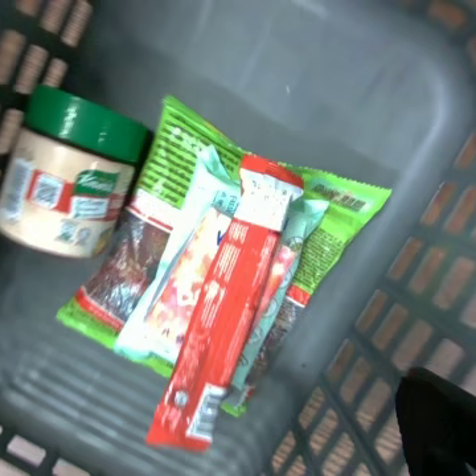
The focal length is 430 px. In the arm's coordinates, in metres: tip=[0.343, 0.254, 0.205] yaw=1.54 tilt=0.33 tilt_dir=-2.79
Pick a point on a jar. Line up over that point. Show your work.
Jar: pixel (81, 143)
Spot straight below the gripper: (213, 274)
Error right in the picture ≈ -0.069 m
Error up in the picture ≈ 0.062 m
Picture right, in the arm's axes = (cos(yaw), sin(yaw)) = (cos(1.54), sin(1.54)) = (0.031, 1.000)
Picture up, in the arm's axes = (-sin(yaw), cos(yaw)) = (-1.000, 0.031)
Move = error right * picture right + error up * picture up = -0.069 * (0.031, 1.000) + 0.062 * (-1.000, 0.031) = (-0.064, -0.067) m
Target = tip + move = (0.343, 0.254) + (-0.064, -0.067) = (0.279, 0.187) m
Distance to move = sqrt((-0.064)^2 + (-0.067)^2) = 0.093 m
Lined up already (within 0.02 m)? 0.093 >= 0.02, so no
